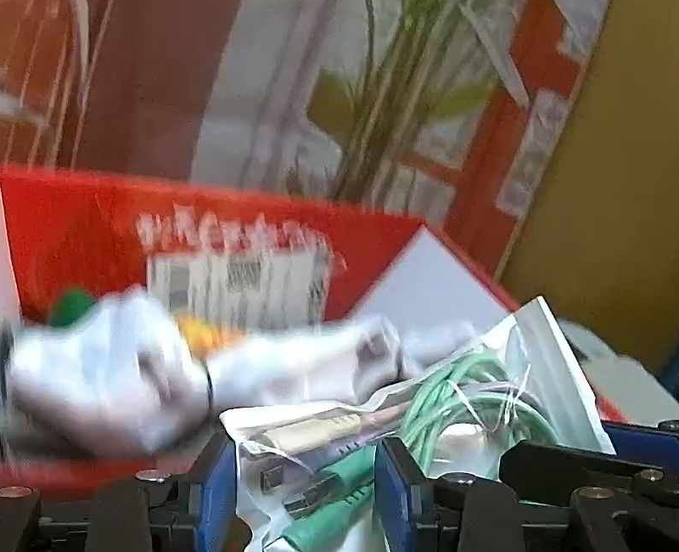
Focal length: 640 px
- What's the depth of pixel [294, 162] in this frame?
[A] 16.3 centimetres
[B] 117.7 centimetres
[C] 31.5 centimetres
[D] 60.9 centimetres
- [D] 60.9 centimetres
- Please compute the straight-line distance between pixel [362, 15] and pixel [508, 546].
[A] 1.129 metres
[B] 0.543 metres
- [B] 0.543 metres
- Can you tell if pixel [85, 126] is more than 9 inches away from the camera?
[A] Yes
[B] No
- [A] Yes
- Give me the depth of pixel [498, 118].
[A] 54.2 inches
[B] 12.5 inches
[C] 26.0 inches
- [C] 26.0 inches
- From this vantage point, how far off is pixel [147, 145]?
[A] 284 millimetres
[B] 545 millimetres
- [B] 545 millimetres
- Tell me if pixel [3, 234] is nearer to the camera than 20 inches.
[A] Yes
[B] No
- [A] Yes
